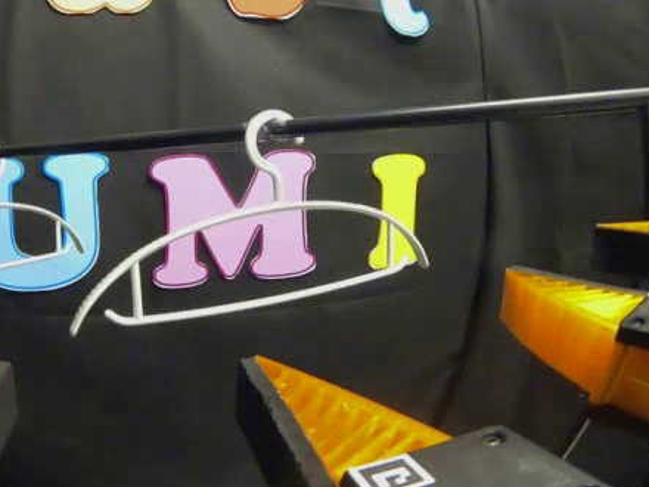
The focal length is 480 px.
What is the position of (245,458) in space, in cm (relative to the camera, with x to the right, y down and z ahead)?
(-13.1, 60.3, 105.9)

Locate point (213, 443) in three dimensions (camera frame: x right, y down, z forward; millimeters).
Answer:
(-206, 541, 1015)

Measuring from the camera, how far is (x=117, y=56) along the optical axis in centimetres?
82.9

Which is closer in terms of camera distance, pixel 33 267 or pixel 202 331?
pixel 33 267

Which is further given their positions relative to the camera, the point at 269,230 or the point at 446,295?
the point at 446,295

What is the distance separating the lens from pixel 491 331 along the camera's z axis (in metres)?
1.304

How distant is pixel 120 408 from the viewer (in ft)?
2.982

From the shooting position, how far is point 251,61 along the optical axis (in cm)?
96.6

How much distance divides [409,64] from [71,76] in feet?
2.767

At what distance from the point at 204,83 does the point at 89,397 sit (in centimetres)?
81.1

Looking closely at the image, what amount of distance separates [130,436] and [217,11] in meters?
1.106

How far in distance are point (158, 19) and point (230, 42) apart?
0.561 ft

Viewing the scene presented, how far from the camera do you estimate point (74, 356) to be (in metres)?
0.848

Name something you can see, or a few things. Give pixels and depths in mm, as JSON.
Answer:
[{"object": "dark rail", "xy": [365, 123], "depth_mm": 408}]

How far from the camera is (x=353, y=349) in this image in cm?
112.5

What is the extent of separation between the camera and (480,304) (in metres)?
1.325

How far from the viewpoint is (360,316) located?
3.668 feet

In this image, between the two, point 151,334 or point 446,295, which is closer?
point 151,334
